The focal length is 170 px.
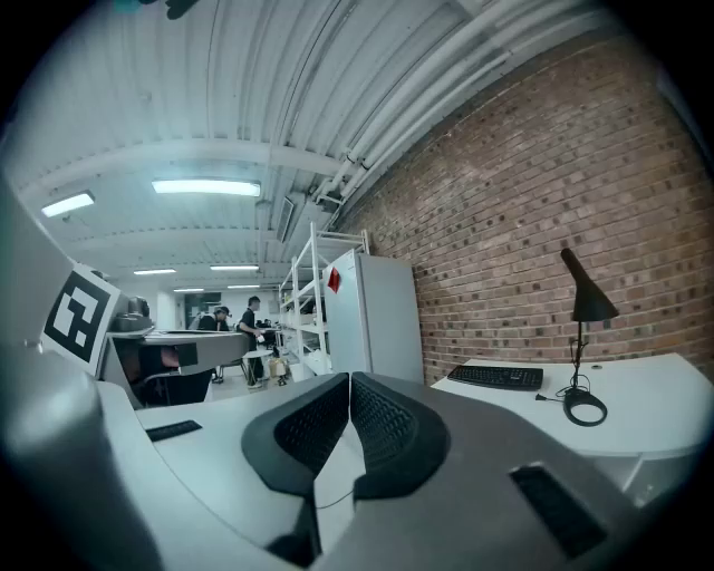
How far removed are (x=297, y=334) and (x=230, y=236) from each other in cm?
252.8

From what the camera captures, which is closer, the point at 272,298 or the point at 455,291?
the point at 455,291

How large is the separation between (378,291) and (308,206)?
168.5 centimetres

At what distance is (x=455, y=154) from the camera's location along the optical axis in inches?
36.11

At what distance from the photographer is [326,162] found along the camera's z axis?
1601mm

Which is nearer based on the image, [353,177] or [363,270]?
[363,270]

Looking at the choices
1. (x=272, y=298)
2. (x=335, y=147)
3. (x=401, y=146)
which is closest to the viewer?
(x=401, y=146)

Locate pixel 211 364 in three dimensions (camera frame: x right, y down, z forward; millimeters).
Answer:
(-128, 68, 116)

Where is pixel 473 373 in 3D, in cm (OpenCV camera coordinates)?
(59.1, 42.1, 68.0)

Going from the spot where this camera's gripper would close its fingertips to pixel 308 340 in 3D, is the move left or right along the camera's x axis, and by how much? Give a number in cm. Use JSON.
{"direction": "left", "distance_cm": 63.6}

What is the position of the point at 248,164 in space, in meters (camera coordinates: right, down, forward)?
(-1.269, -1.483, 1.549)

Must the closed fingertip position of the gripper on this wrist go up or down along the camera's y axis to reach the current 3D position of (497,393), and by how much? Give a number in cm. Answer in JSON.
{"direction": "down", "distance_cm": 37.6}

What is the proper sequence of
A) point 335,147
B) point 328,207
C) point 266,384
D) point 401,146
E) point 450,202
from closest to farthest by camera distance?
point 450,202
point 401,146
point 335,147
point 328,207
point 266,384

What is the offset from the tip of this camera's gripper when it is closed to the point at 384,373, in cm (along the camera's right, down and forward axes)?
(19.7, 48.6, 88.6)

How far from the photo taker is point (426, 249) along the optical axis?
48.51 inches

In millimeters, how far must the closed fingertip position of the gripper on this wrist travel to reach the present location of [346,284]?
981

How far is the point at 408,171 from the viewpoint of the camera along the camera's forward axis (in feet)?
4.291

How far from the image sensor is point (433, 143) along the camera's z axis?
3.442 ft

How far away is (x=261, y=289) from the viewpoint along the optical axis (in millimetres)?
4736

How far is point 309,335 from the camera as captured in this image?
2.292m

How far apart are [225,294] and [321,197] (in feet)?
14.011

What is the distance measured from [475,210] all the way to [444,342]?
932 millimetres

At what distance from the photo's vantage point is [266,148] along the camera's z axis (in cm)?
124.4

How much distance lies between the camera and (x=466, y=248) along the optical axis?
960mm

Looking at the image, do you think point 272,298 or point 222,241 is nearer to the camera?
point 222,241

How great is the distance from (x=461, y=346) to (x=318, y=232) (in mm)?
1501

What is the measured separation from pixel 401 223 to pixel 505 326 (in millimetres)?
1145
